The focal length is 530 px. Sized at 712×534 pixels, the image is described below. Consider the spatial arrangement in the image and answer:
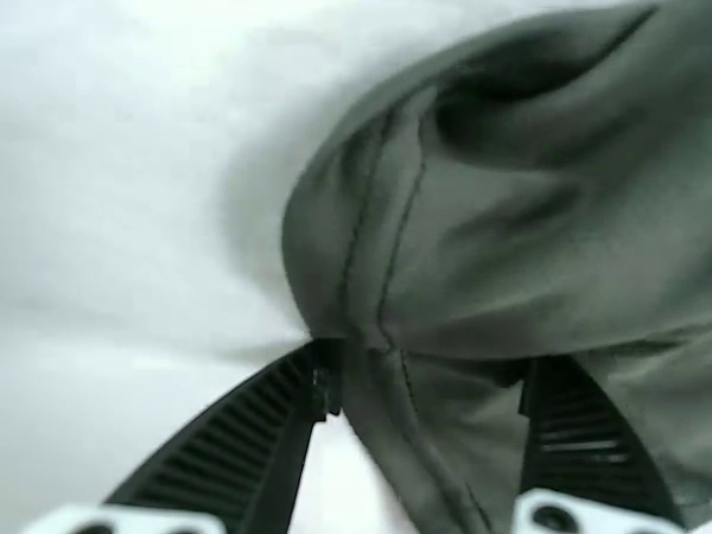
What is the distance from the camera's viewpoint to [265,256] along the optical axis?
107 mm

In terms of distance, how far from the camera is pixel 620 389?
0.127 meters

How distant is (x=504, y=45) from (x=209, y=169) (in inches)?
2.11

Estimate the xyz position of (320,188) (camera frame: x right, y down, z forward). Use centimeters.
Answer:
(-0.6, -1.5, 9.9)

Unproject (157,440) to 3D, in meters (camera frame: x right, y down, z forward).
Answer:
(-0.050, 0.044, 0.135)

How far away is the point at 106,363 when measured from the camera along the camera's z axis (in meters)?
0.120

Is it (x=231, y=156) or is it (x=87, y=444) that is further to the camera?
(x=87, y=444)

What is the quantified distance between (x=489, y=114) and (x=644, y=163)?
31mm

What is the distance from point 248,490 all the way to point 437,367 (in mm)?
54

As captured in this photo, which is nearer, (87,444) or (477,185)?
(477,185)

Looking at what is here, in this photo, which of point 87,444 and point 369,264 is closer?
point 369,264

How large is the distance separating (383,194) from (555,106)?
3.2 centimetres

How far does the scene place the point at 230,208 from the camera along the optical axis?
0.101 m

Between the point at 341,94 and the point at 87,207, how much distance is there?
0.051 metres

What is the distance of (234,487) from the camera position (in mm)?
86

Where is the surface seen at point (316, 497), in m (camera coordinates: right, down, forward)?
(-0.011, 0.065, 0.152)

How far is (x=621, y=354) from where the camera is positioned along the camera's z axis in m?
0.124

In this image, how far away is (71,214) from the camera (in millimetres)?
99

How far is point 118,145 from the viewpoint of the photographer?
9.3 centimetres

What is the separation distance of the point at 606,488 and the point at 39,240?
0.107m

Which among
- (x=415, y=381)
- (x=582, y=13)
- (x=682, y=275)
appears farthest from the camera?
(x=415, y=381)

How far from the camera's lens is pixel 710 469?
0.460 feet

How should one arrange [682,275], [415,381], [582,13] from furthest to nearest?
[415,381], [682,275], [582,13]
